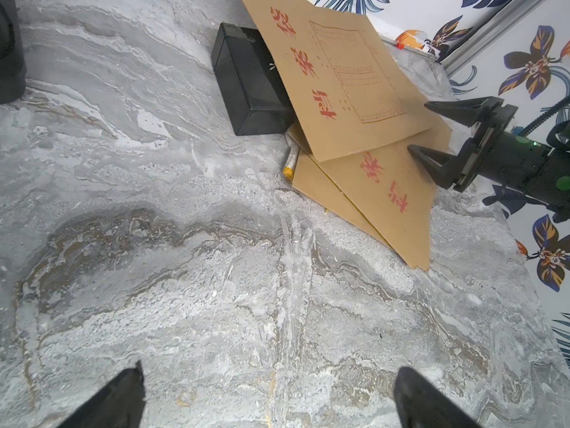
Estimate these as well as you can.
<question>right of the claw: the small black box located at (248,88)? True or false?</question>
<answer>False</answer>
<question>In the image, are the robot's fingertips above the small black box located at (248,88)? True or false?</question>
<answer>False</answer>
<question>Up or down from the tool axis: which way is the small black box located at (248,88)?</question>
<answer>Up</answer>
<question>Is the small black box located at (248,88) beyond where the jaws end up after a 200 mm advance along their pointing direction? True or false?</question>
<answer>True</answer>
